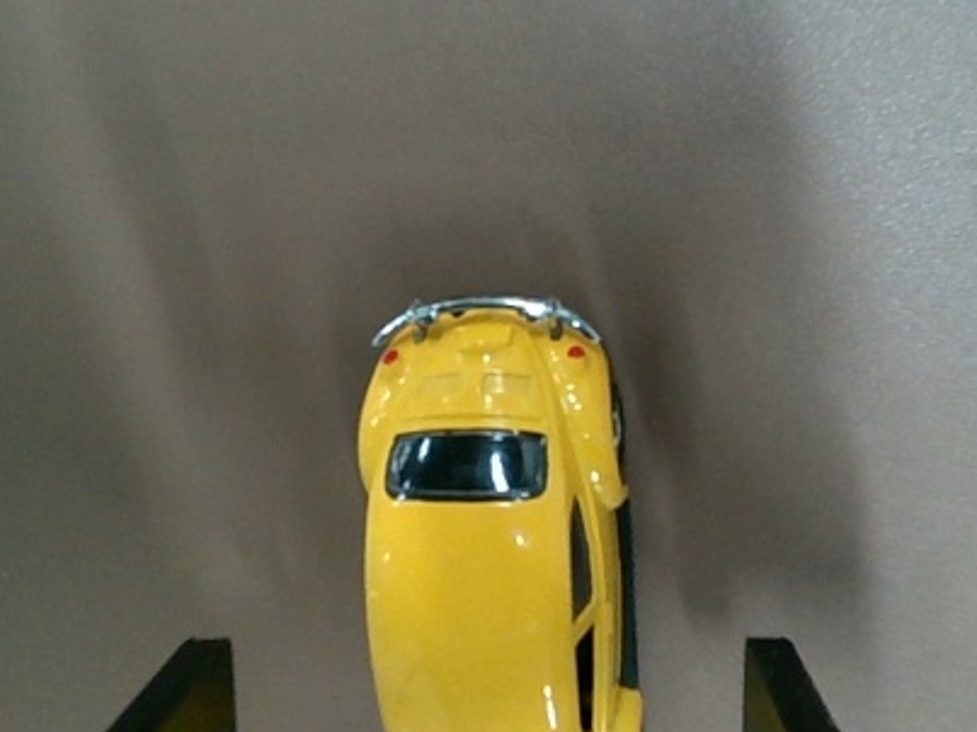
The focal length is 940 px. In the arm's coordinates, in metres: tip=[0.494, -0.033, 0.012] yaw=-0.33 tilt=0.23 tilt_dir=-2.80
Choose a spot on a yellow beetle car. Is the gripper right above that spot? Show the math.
Yellow beetle car: pixel (495, 602)
Going straight down, the gripper lands at: (489, 663)
Gap right in the image: about 0.005 m
Gap up in the image: about 0.021 m
Image right, in the arm's axes = (cos(yaw), sin(yaw)) = (cos(-0.33), sin(-0.33)) = (0.946, -0.324)
Image up, in the arm's axes = (-sin(yaw), cos(yaw)) = (0.324, 0.946)
Move = gap right * image right + gap up * image up = 0.005 * (0.946, -0.324) + 0.021 * (0.324, 0.946) = (0.012, 0.018) m
Target = tip + move = (0.494, -0.033) + (0.012, 0.018) = (0.506, -0.015) m
Distance to move = sqrt(0.012^2 + 0.018^2) = 0.022 m
Lined up (within 0.02 m)? 0.022 >= 0.02, so no
